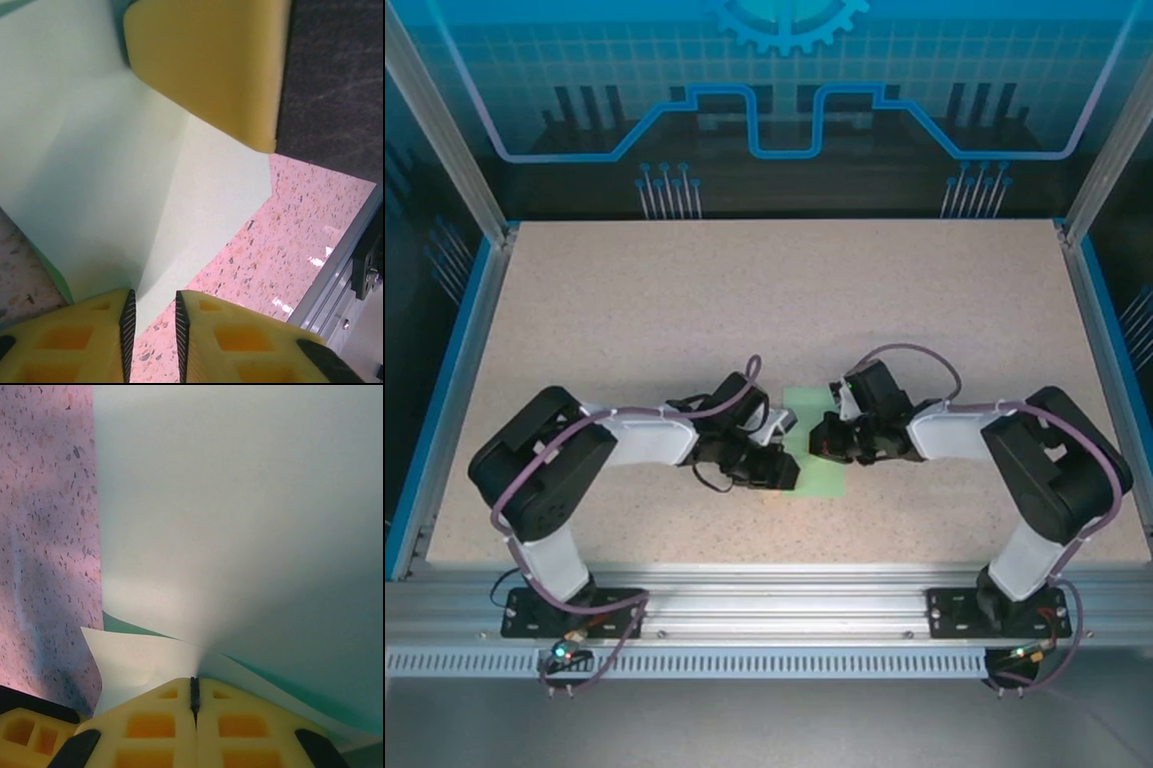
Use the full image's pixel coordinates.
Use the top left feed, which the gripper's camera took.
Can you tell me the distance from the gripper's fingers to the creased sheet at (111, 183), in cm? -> 4.0
